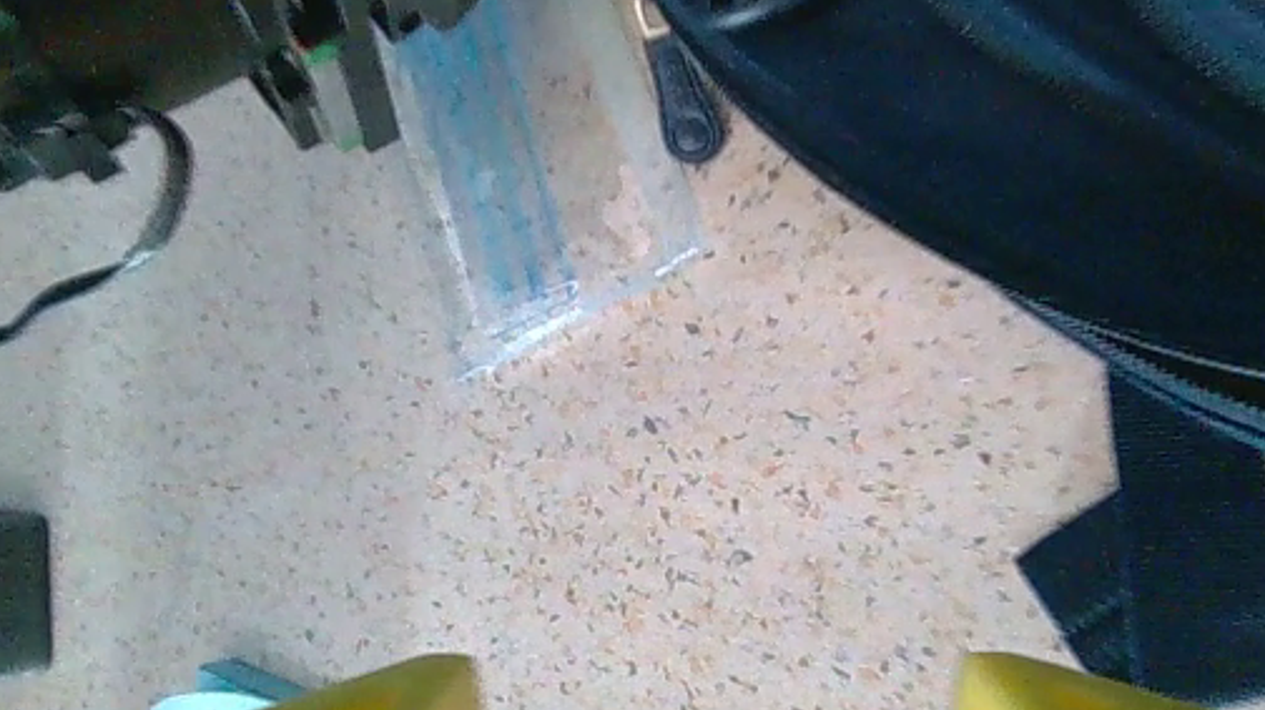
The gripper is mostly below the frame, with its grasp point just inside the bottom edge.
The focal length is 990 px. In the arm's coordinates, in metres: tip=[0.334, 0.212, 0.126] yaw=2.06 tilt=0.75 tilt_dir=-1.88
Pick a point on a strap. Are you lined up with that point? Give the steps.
Strap: pixel (1158, 583)
Spot straight below the gripper: (1038, 544)
Gap right in the image ≈ 0.021 m
Gap up in the image ≈ -0.005 m
Image right, in the arm's axes = (cos(yaw), sin(yaw)) = (cos(2.06), sin(2.06)) = (-0.470, 0.883)
Image up, in the arm's axes = (-sin(yaw), cos(yaw)) = (-0.883, -0.470)
Move = gap right * image right + gap up * image up = 0.021 * (-0.470, 0.883) + (-0.005) * (-0.883, -0.470) = (-0.005, 0.021) m
New position = tip + move = (0.334, 0.212) + (-0.005, 0.021) = (0.329, 0.233) m
Distance to move = sqrt((-0.005)^2 + 0.021^2) = 0.022 m
Lined up (within 0.02 m)? 0.022 >= 0.02, so no
